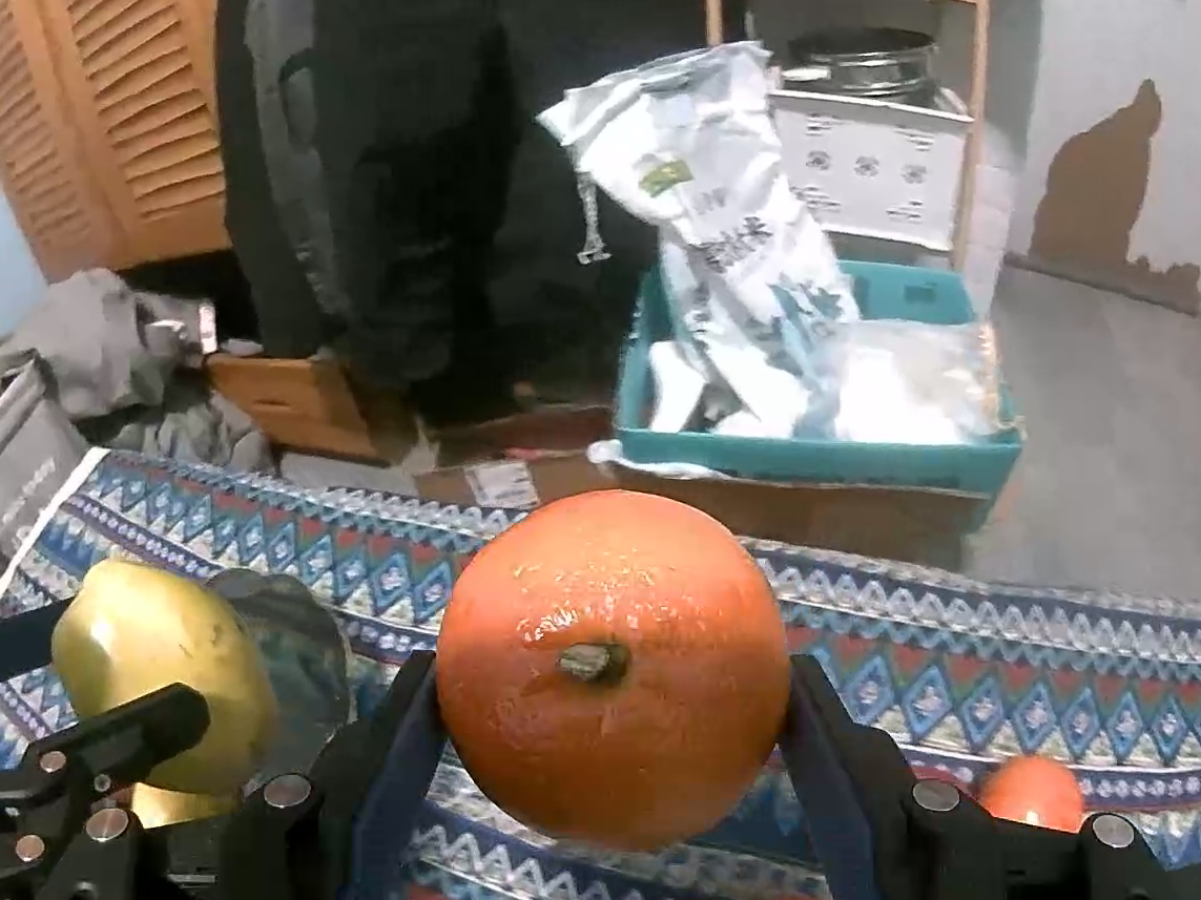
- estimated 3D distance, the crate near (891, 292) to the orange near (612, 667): 68.1 centimeters.
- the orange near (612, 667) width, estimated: 5.8 centimeters.
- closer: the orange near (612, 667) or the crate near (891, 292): The orange.
